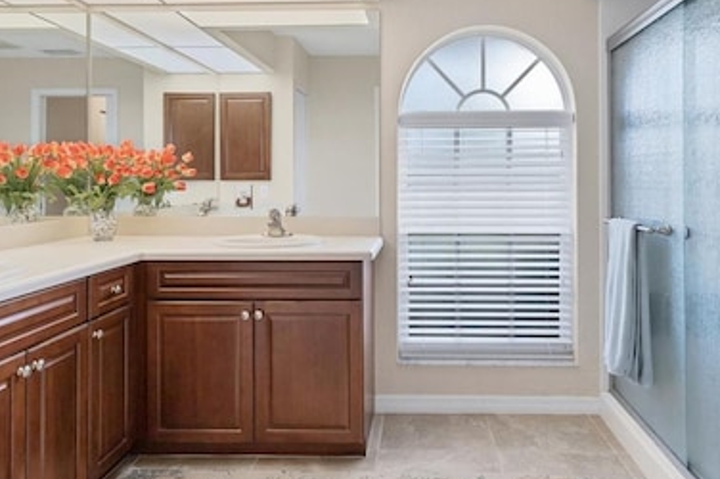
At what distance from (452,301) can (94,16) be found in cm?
231

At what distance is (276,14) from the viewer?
3091 millimetres

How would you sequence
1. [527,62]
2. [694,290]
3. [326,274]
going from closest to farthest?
1. [694,290]
2. [326,274]
3. [527,62]

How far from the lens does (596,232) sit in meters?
3.10

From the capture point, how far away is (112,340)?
2470mm

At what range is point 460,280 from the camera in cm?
325

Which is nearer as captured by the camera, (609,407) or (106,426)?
(106,426)

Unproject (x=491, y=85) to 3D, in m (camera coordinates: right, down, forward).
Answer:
(0.70, -0.82, 3.16)

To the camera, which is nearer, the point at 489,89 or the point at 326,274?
the point at 326,274

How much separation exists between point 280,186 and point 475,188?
40.1 inches

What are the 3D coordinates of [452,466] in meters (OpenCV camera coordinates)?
(0.39, 0.93, 2.63)

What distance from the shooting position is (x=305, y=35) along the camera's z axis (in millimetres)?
3119

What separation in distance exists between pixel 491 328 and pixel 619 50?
5.06 feet

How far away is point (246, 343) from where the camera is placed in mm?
2664

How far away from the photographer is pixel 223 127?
10.3ft

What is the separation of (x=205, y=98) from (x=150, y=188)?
0.53 meters

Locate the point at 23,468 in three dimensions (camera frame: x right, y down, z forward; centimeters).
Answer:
(-98, 66, 195)

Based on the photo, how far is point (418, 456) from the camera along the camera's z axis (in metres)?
2.73

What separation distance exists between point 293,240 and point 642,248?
60.9 inches

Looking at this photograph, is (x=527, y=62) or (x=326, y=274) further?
(x=527, y=62)

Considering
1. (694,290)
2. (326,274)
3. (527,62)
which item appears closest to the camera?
(694,290)

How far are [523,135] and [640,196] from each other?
2.42ft

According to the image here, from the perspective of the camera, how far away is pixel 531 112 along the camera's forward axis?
3.12 metres
